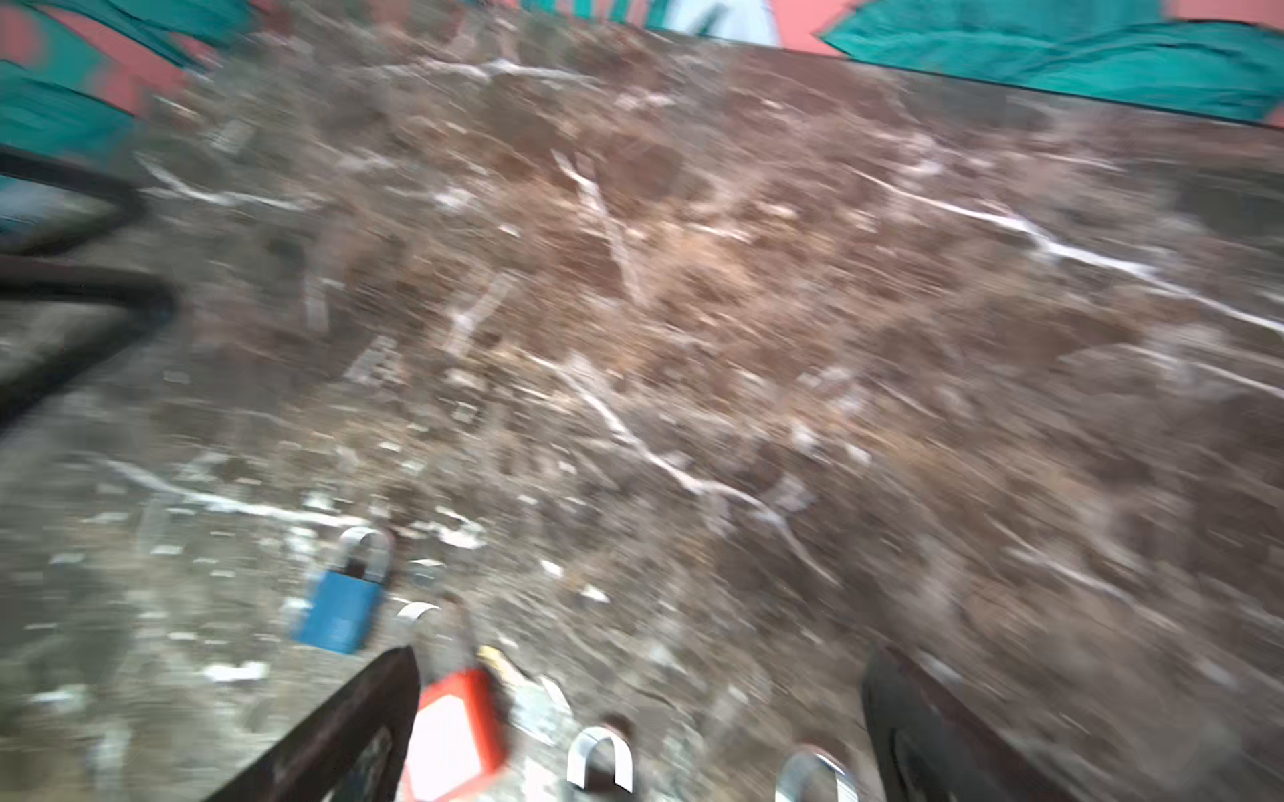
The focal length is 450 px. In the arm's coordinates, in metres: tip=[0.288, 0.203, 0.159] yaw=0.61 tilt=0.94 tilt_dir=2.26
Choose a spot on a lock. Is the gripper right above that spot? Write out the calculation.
Lock: pixel (595, 733)
Going straight down, the gripper lands at: (664, 664)
Error right in the picture ≈ -0.034 m
Error up in the picture ≈ -0.028 m
Picture right, in the arm's axes = (cos(yaw), sin(yaw)) = (cos(0.61), sin(0.61)) = (0.820, 0.573)
Picture up, in the arm's axes = (-sin(yaw), cos(yaw)) = (-0.573, 0.820)
Move = error right · picture right + error up · picture up = -0.034 · (0.820, 0.573) + (-0.028) · (-0.573, 0.820) = (-0.012, -0.042) m
Goal = tip + move = (0.288, 0.203) + (-0.012, -0.042) = (0.276, 0.161) m
Length of the move = √((-0.012)² + (-0.042)²) = 0.044 m
Lined up (within 0.02 m)? 0.044 ≥ 0.02, so no
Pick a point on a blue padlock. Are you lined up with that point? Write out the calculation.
Blue padlock: pixel (336, 625)
Going straight down, the gripper lands at: (664, 664)
Error right in the picture ≈ -0.171 m
Error up in the picture ≈ 0.018 m
Picture right, in the arm's axes = (cos(yaw), sin(yaw)) = (cos(0.61), sin(0.61)) = (0.820, 0.573)
Picture up, in the arm's axes = (-sin(yaw), cos(yaw)) = (-0.573, 0.820)
Move = error right · picture right + error up · picture up = -0.171 · (0.820, 0.573) + 0.018 · (-0.573, 0.820) = (-0.151, -0.083) m
Goal = tip + move = (0.288, 0.203) + (-0.151, -0.083) = (0.137, 0.120) m
Length of the move = √((-0.151)² + (-0.083)²) = 0.172 m
Lined up (within 0.02 m)? 0.172 ≥ 0.02, so no
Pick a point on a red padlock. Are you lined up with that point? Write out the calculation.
Red padlock: pixel (457, 756)
Going straight down, the gripper lands at: (664, 664)
Error right in the picture ≈ -0.093 m
Error up in the picture ≈ -0.034 m
Picture right, in the arm's axes = (cos(yaw), sin(yaw)) = (cos(0.61), sin(0.61)) = (0.820, 0.573)
Picture up, in the arm's axes = (-sin(yaw), cos(yaw)) = (-0.573, 0.820)
Move = error right · picture right + error up · picture up = -0.093 · (0.820, 0.573) + (-0.034) · (-0.573, 0.820) = (-0.057, -0.081) m
Goal = tip + move = (0.288, 0.203) + (-0.057, -0.081) = (0.231, 0.122) m
Length of the move = √((-0.057)² + (-0.081)²) = 0.099 m
Lined up (within 0.02 m)? 0.099 ≥ 0.02, so no
